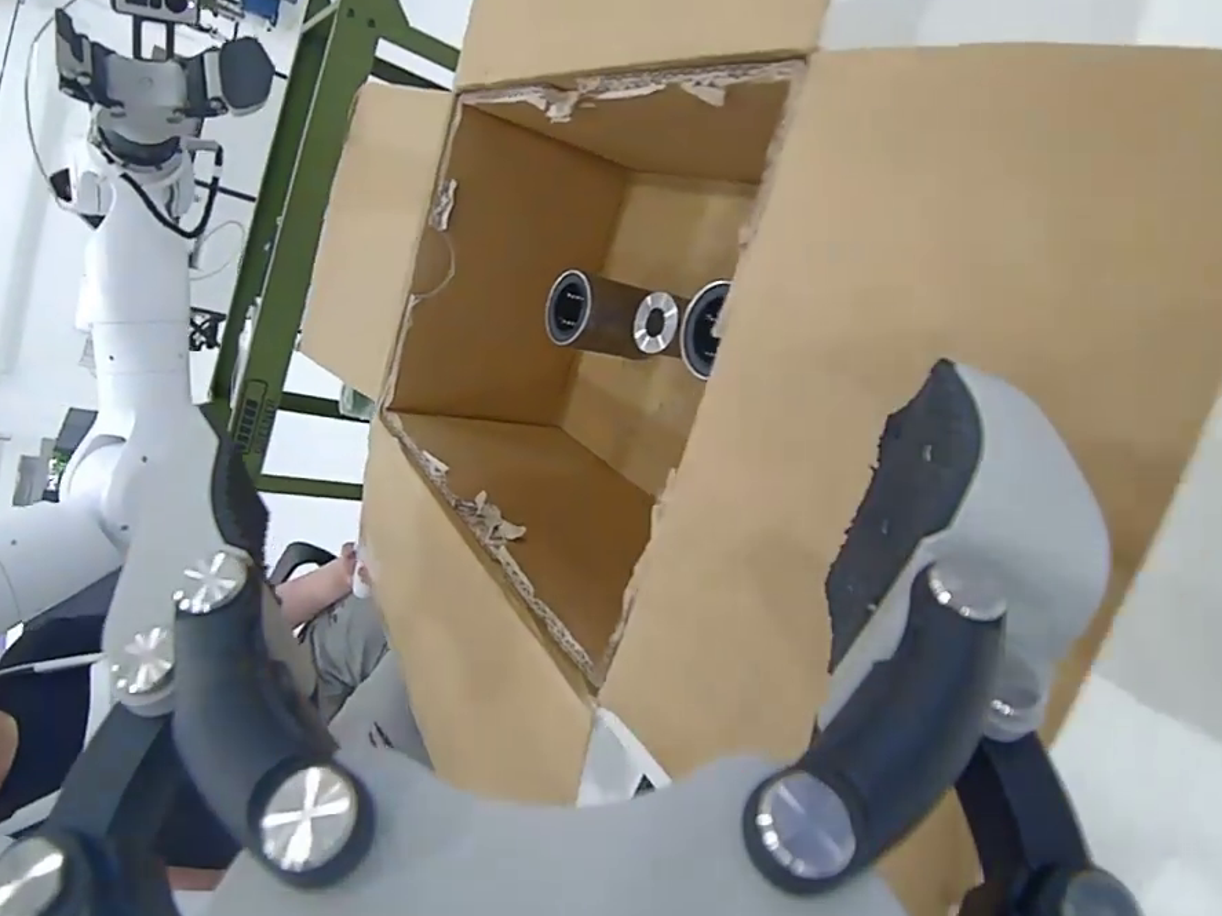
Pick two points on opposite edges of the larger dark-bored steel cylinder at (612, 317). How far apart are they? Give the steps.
Actual span ≈ 4.8 cm
Endpoints: (605, 353), (619, 283)
Span in the image = √((619 − 605)² + (353 − 283)²) = 71 px
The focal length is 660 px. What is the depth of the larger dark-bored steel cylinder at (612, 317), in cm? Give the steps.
Depth = focal length × actual span / span in the image = 660 × 4.8 / 71 = 44.6 cm
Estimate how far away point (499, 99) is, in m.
0.392
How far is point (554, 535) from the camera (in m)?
0.352
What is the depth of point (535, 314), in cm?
51.5
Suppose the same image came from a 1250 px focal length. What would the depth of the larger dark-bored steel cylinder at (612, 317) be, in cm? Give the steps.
Depth = focal length × actual span / span in the image = 1250 × 4.8 / 71 = 84.5 cm
